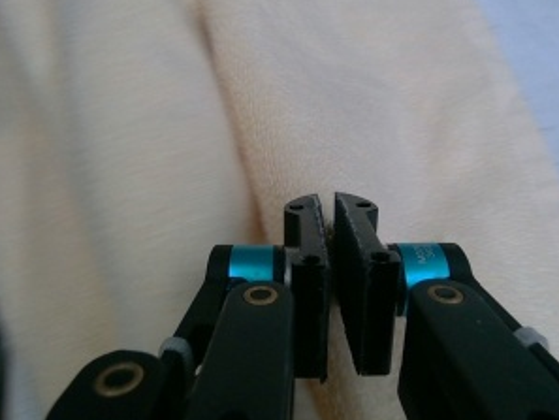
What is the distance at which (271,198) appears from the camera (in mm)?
137

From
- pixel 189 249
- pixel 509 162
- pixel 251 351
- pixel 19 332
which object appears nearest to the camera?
pixel 251 351

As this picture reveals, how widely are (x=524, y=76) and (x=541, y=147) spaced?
4.6cm

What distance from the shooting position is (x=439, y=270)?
0.08 m

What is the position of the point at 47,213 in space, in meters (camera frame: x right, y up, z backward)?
(-0.095, -0.002, -0.169)

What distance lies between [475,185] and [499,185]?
0.033 feet

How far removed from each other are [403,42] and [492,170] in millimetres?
84

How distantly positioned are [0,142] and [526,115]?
243 millimetres

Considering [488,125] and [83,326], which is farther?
[488,125]

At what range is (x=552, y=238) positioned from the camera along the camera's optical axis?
0.518ft

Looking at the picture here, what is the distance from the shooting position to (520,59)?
209mm

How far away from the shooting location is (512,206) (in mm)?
163

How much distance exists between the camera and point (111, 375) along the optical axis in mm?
56

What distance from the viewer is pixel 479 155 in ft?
0.57

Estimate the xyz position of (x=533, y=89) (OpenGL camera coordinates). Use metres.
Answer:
(0.125, 0.059, -0.199)

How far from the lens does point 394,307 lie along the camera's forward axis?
0.260 ft

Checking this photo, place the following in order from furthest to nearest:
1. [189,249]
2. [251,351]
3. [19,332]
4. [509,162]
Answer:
[509,162]
[19,332]
[189,249]
[251,351]

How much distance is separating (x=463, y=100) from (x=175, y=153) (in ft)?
0.45

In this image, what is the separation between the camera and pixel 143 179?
134 mm

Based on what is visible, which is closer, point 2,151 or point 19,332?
point 19,332

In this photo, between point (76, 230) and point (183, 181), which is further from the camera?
point (76, 230)

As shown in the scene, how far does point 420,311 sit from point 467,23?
0.21m

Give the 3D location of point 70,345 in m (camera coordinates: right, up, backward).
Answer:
(-0.070, -0.045, -0.136)
